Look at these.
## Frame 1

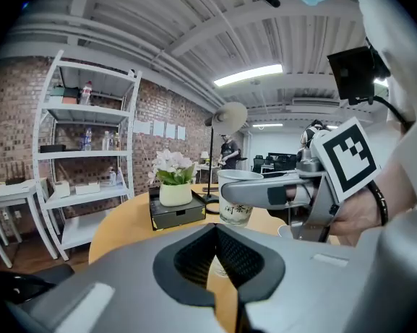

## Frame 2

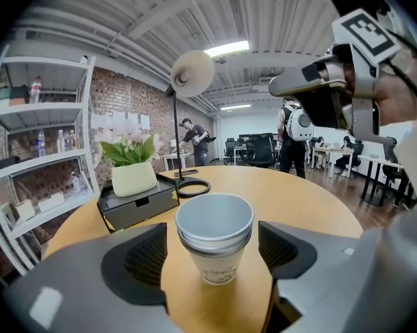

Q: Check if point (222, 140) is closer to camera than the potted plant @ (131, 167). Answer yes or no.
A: no
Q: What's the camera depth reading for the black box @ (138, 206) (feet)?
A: 0.7 feet
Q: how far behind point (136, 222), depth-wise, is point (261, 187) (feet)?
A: 0.6 feet
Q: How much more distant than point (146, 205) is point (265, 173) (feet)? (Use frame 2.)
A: 1.1 feet
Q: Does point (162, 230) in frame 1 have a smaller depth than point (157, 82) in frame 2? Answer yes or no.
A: yes
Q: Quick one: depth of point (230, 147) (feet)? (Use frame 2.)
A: 15.5 feet
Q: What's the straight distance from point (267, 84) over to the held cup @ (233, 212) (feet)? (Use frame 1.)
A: 9.6 feet
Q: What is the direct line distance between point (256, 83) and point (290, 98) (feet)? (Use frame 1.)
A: 6.4 feet
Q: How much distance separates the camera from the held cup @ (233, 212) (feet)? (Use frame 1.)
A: 0.5 feet
